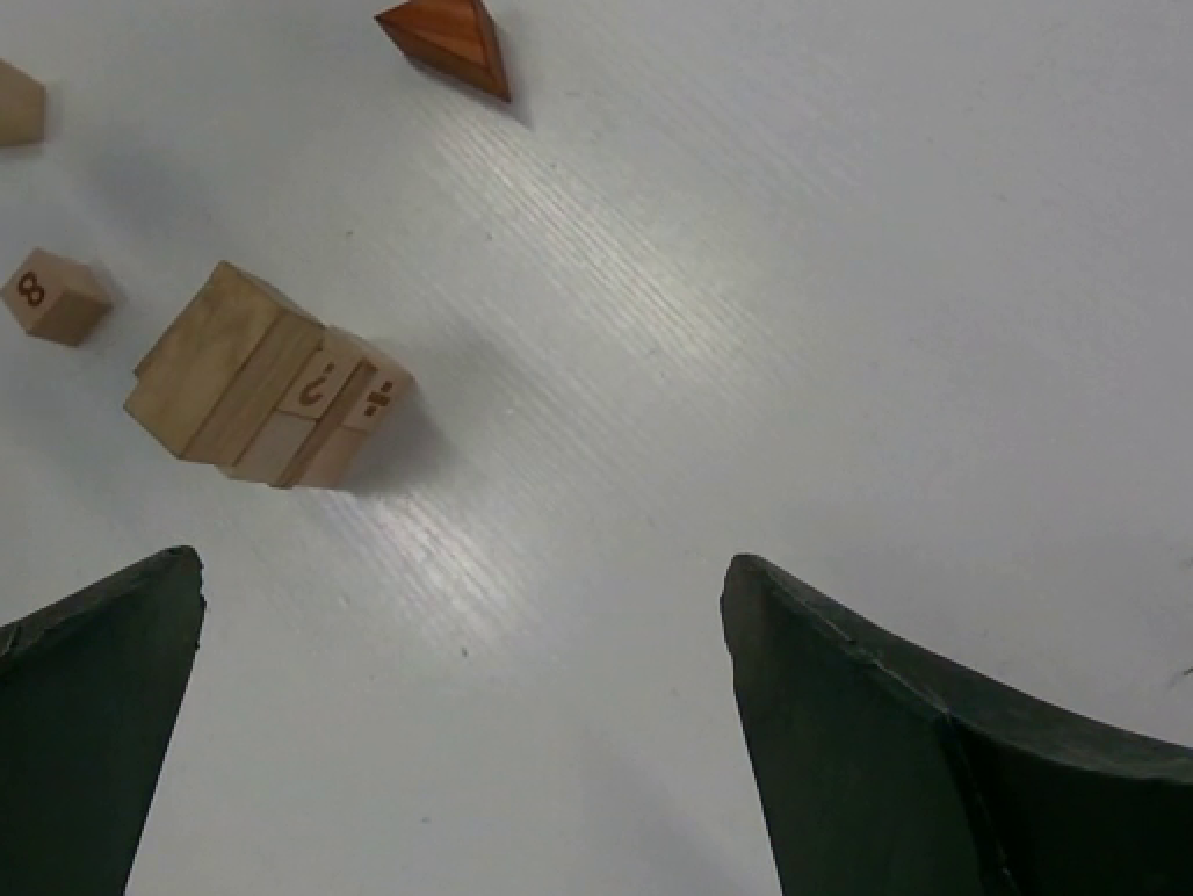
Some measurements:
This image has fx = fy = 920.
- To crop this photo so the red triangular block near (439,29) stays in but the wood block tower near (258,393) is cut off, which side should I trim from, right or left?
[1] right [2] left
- [2] left
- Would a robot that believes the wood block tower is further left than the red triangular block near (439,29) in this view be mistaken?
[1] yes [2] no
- [2] no
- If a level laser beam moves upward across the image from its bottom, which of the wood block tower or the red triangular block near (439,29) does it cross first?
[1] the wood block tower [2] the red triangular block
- [1] the wood block tower
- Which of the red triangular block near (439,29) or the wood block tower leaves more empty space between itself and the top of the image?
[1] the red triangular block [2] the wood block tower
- [2] the wood block tower
